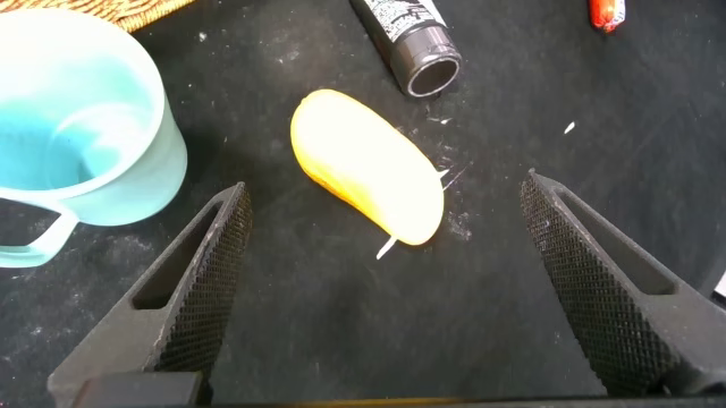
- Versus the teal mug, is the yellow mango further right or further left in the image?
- right
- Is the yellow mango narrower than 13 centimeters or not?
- yes
